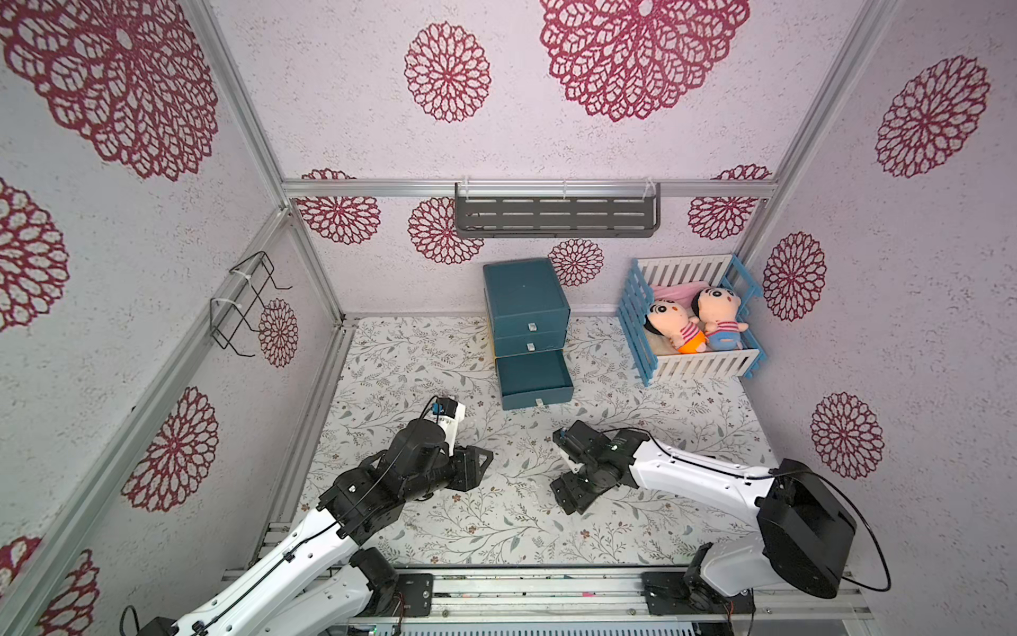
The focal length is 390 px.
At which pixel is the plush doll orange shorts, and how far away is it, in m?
(686, 333), 1.042 m
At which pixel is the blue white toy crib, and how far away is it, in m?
(686, 316), 1.058 m
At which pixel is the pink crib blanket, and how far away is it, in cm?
(685, 292), 114.8 cm
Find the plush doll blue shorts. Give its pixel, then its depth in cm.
(716, 308), 104.2 cm
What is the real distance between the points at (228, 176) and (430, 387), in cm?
63.5
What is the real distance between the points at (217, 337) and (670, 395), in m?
1.03
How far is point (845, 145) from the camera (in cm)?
79.0
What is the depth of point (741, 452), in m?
0.95
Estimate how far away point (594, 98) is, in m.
0.82
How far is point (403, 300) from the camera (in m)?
1.25
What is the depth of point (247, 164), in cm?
85.9
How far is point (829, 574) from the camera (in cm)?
42.0
